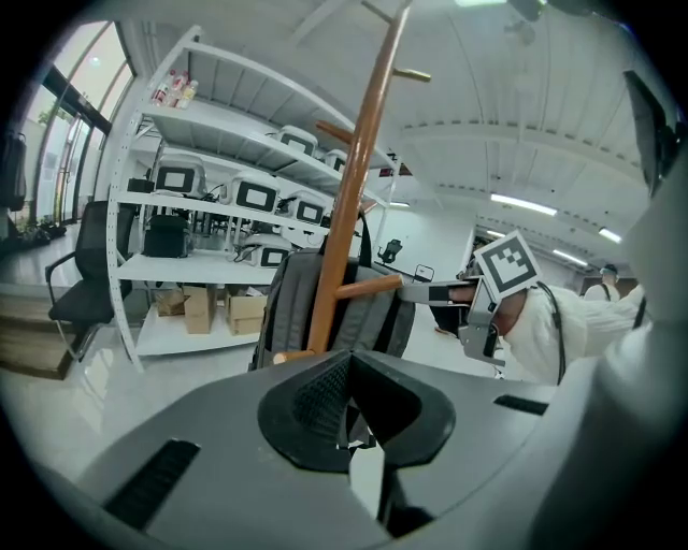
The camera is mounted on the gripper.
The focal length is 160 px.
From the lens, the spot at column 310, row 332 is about 23.7 cm away.
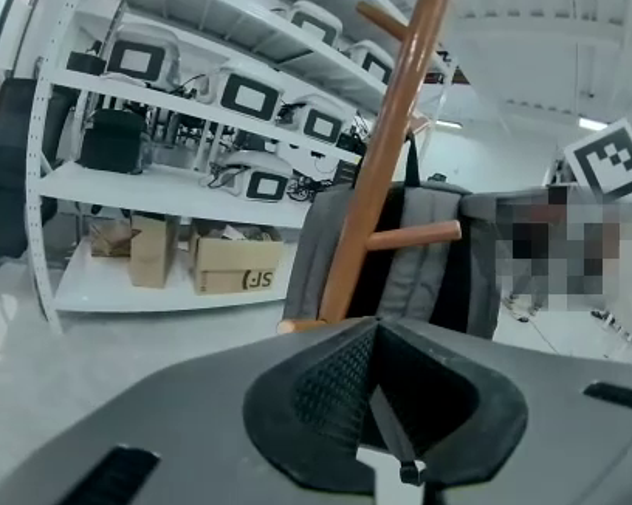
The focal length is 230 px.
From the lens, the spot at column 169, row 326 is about 113.8 cm away.
